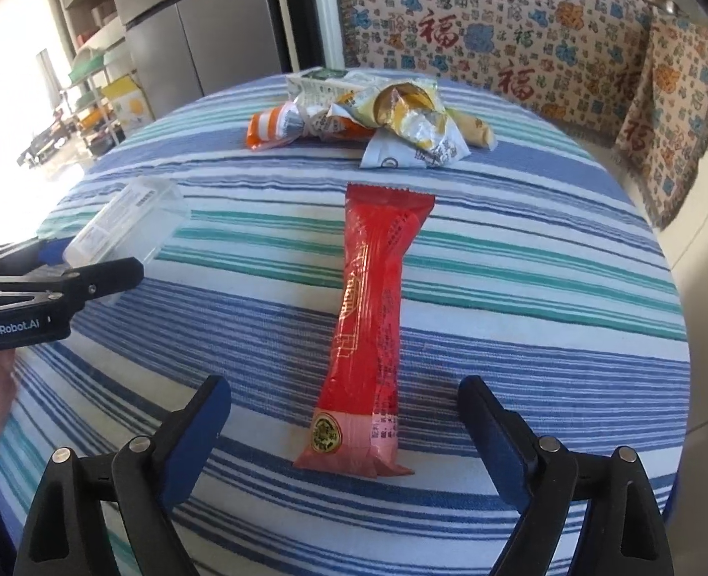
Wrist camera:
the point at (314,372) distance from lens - 4.9 in.
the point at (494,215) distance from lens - 6.9 in.
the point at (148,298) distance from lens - 6.0 in.
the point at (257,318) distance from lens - 5.5 in.
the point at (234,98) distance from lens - 13.8 in.
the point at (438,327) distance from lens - 5.3 in.
